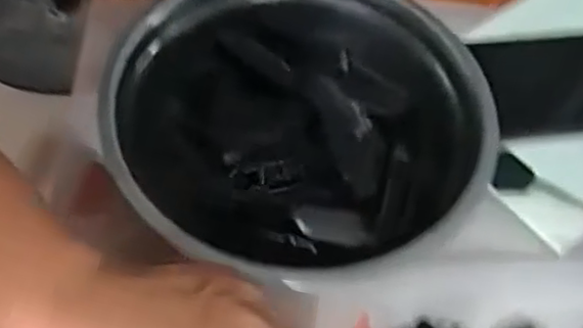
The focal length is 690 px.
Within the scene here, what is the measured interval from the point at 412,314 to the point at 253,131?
133 millimetres

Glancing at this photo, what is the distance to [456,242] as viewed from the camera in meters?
0.388

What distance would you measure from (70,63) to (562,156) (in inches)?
36.72

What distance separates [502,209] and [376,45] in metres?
0.124

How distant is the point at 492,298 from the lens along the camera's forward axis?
1.222 ft

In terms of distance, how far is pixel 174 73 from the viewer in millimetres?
391

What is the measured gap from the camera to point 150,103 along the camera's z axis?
1.291 ft

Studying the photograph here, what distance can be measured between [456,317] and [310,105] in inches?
5.50

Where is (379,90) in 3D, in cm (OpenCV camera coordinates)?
(5.1, -4.2, 40.3)

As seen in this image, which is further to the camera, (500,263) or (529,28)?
(529,28)

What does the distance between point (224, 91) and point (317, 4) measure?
8.6 cm

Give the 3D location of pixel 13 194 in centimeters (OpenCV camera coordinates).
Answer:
(-11.5, 1.3, 27.9)

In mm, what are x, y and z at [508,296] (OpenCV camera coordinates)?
(118, 72, 374)

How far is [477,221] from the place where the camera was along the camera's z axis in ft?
1.302

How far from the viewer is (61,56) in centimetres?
117.7

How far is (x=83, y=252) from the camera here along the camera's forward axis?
0.259 m

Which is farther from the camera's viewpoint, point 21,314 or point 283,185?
point 283,185

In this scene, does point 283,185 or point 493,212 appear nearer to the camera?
point 283,185

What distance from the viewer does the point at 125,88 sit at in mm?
393

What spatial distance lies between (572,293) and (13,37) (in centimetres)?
105.9

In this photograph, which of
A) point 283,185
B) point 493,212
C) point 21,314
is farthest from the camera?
point 493,212

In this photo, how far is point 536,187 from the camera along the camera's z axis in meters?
0.411

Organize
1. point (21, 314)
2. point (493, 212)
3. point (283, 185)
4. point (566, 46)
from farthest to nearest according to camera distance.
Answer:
point (566, 46) > point (493, 212) > point (283, 185) > point (21, 314)
